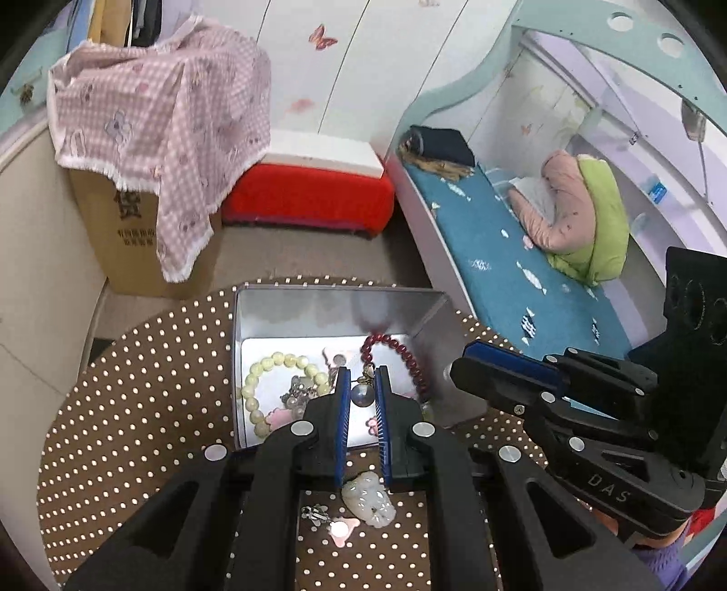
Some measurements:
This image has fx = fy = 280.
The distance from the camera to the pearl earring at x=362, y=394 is 12.3 centimeters.
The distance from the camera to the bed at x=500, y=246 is 100.4 centimeters.
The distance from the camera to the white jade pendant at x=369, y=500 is 15.4 centimeters.
